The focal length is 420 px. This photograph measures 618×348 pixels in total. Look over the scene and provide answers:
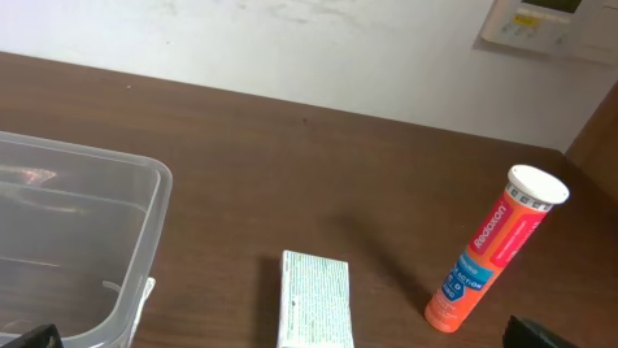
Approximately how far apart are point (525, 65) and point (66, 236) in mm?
641

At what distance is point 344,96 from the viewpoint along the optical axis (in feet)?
2.077

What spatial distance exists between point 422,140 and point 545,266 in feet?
0.801

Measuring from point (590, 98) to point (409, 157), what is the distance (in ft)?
1.110

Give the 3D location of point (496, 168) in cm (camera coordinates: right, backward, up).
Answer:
(26.0, -61.8, 0.7)

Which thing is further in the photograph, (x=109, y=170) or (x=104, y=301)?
(x=104, y=301)

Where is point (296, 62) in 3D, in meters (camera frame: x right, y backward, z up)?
(-0.019, -0.595, 0.154)

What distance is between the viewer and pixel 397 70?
0.624 metres

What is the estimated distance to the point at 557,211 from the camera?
56.1 centimetres

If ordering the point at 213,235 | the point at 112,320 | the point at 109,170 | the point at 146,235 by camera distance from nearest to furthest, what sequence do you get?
the point at 112,320
the point at 146,235
the point at 109,170
the point at 213,235

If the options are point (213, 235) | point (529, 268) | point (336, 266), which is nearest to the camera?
point (336, 266)

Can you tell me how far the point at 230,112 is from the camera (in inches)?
21.50

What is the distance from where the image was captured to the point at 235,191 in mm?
408

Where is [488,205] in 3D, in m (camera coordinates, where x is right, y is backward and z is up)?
(0.211, -0.521, -0.038)

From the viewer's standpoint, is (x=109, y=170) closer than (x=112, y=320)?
No

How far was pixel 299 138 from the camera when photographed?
0.536 meters

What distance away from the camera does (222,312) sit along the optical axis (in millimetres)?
286

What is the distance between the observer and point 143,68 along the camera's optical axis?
22.25 inches

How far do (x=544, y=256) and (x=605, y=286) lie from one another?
0.059m

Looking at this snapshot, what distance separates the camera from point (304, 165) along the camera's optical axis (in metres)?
0.484

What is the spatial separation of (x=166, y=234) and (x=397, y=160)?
1.071 feet

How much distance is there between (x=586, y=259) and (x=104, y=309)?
19.16 inches

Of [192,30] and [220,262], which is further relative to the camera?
[192,30]
